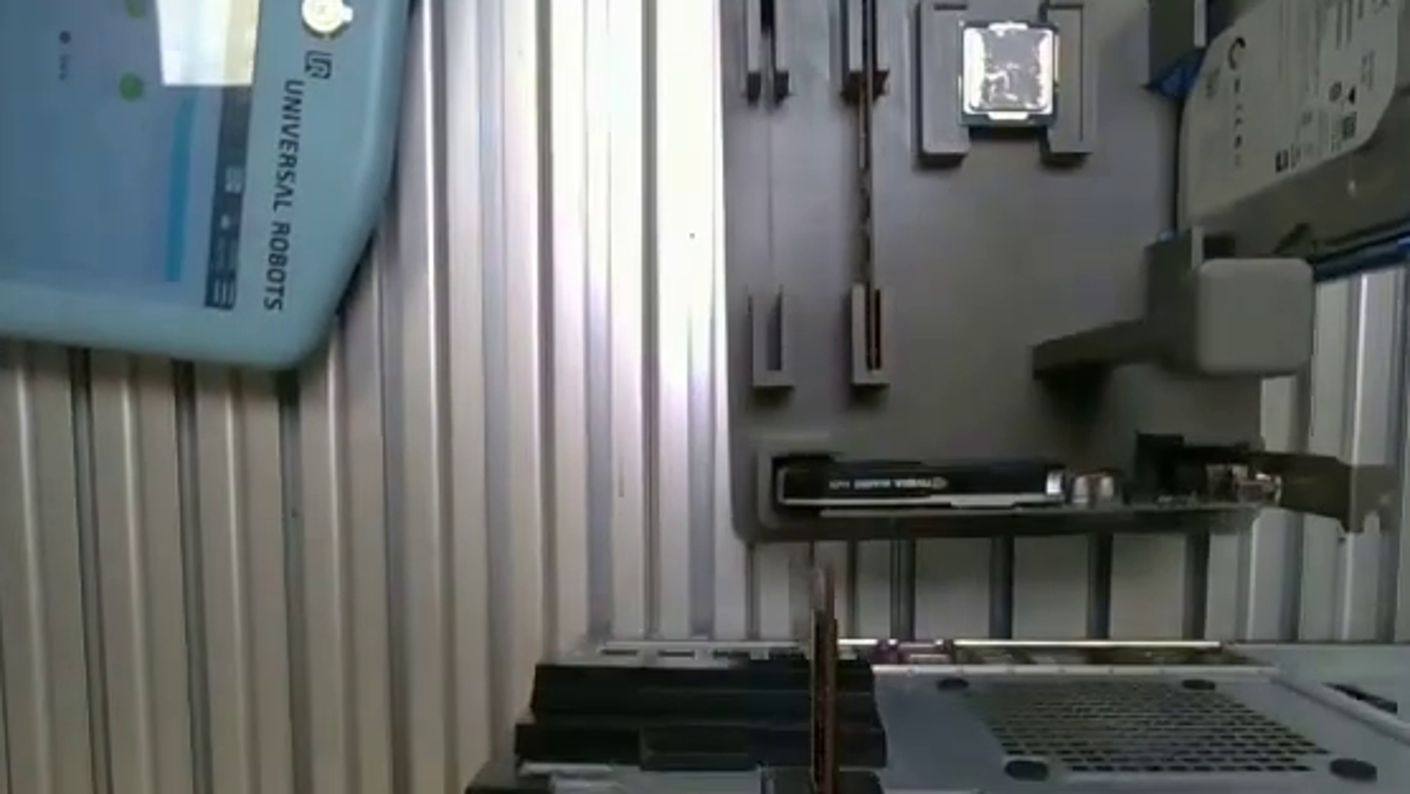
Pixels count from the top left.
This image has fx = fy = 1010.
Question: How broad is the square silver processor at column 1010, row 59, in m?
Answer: Approximately 0.035 metres

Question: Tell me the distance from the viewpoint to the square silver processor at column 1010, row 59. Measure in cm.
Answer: Approximately 36.3 centimetres

